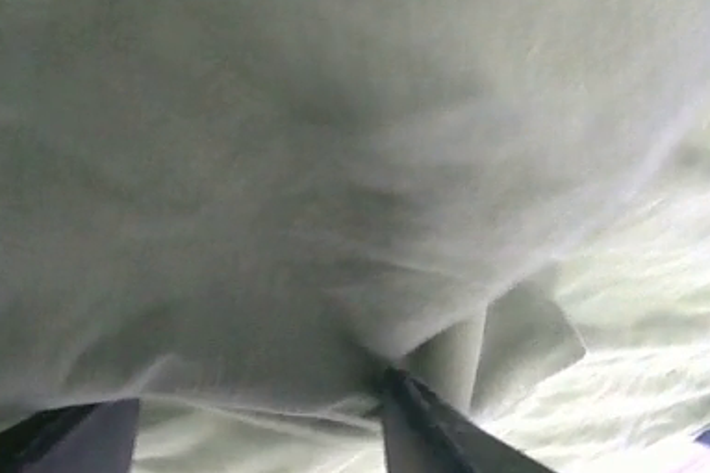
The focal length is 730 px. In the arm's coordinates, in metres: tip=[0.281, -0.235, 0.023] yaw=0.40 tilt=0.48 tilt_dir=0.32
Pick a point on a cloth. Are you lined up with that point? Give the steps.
Cloth: pixel (210, 130)
Spot straight below the gripper: (255, 378)
Gap right in the picture: about -0.003 m
Gap up in the picture: about 0.063 m
Picture right, in the arm's axes = (cos(yaw), sin(yaw)) = (cos(0.40), sin(0.40)) = (0.921, 0.389)
Picture up, in the arm's axes = (-sin(yaw), cos(yaw)) = (-0.389, 0.921)
Move = gap right * picture right + gap up * picture up = -0.003 * (0.921, 0.389) + 0.063 * (-0.389, 0.921) = (-0.027, 0.057) m
Goal = tip + move = (0.281, -0.235) + (-0.027, 0.057) = (0.254, -0.178) m
Distance to move = sqrt((-0.027)^2 + 0.057^2) = 0.063 m
Lined up (within 0.02 m)? 0.063 >= 0.02, so no
